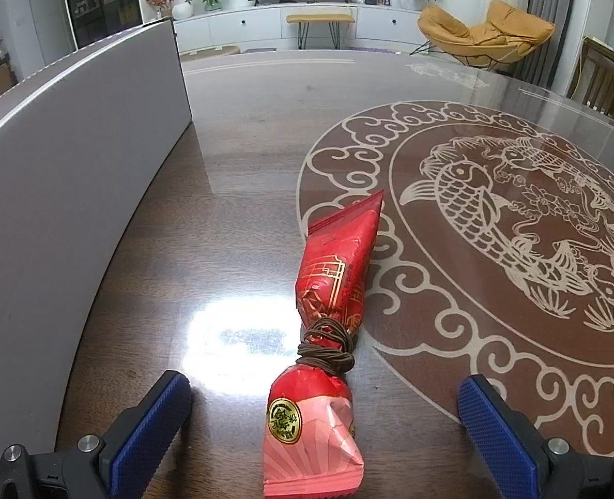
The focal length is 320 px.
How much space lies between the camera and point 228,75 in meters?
0.387

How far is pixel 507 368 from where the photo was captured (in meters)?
0.124

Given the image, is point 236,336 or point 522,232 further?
point 522,232

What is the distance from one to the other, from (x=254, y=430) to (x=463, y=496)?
92 millimetres

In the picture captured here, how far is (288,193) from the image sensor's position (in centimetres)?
20.7

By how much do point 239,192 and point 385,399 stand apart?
0.509 feet

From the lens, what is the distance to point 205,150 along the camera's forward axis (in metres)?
0.250

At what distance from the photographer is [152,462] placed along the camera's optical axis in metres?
0.075

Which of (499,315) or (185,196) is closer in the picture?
(499,315)

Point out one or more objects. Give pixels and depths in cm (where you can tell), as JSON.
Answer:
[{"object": "tall grey panel", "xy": [46, 175]}, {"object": "round fish medallion", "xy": [527, 216], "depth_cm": 19.3}, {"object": "dark table", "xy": [238, 175], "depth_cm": 22.2}]

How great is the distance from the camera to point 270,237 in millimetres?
181

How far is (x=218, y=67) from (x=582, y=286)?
1.681ft

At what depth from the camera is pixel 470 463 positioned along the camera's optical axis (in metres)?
0.098

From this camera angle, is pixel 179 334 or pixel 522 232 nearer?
pixel 179 334

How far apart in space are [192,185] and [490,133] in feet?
0.922

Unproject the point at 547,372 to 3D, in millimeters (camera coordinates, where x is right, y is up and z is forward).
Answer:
(122, -59, 120)

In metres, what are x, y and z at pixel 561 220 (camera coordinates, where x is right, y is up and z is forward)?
(0.198, 0.030, 0.193)

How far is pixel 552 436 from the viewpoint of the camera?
0.320ft
